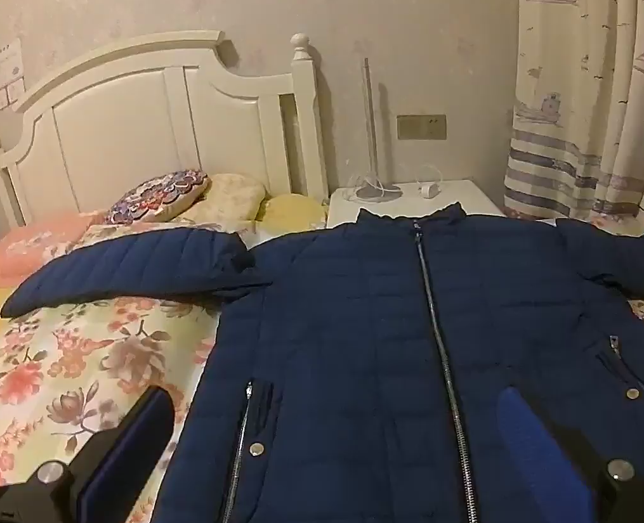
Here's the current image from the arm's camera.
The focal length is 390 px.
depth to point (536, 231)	59 cm.
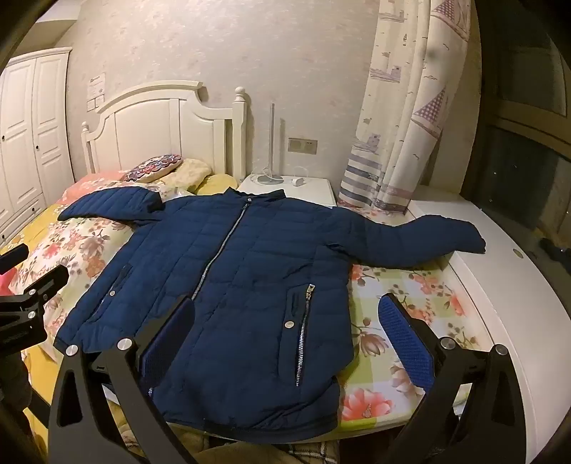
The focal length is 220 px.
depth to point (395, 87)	71 cm.
